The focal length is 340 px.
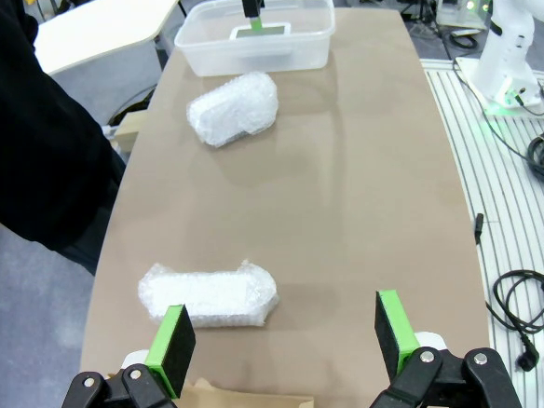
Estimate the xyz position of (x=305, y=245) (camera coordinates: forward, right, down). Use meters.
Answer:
(0.480, 0.047, 0.059)

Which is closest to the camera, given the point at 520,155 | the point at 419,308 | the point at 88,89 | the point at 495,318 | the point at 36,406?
the point at 419,308

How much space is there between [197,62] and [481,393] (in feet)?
2.363

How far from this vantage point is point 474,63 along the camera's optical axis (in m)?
0.800

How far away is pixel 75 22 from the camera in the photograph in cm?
111.4

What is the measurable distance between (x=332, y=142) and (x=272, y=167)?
0.111 metres

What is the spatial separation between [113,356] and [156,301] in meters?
0.153

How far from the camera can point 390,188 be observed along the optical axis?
507mm

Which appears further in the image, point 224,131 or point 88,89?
point 88,89

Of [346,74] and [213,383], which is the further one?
[346,74]

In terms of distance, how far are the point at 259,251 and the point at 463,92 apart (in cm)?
70.1

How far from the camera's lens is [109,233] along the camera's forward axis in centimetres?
54.0

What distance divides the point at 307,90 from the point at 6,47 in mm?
574

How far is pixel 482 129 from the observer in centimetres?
70.1

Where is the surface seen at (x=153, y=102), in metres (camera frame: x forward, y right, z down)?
(0.695, -0.262, -0.223)

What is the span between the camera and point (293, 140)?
582mm

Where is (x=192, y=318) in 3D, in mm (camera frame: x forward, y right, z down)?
(376, -94, 134)

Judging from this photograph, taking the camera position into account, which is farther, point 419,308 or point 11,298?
point 11,298

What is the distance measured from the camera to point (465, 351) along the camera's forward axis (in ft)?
1.204

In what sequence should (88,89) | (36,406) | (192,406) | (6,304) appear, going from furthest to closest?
(88,89) → (6,304) → (36,406) → (192,406)

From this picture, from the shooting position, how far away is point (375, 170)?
0.528 metres

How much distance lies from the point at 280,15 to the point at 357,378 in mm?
759

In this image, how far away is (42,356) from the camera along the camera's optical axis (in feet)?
4.469
